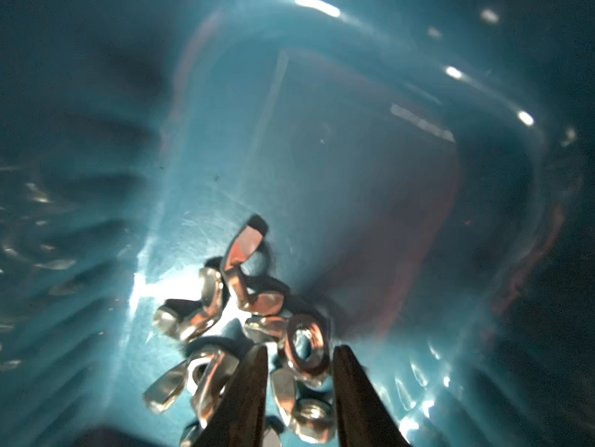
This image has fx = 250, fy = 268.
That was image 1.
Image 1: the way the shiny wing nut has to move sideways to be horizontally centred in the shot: right.
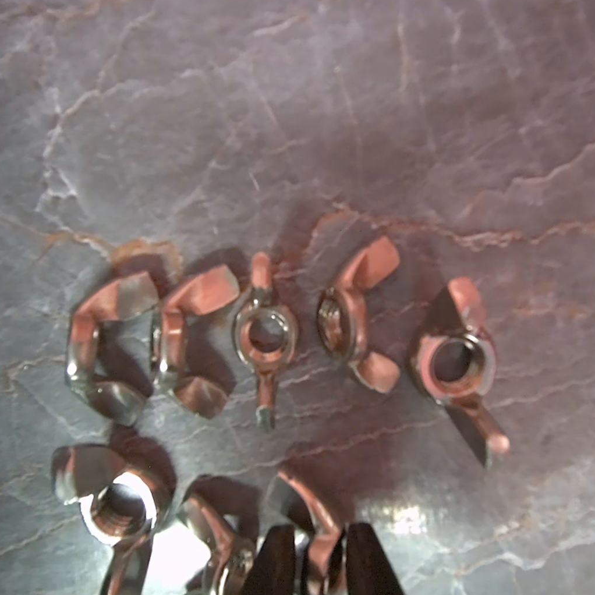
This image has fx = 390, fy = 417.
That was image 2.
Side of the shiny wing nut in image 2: right.
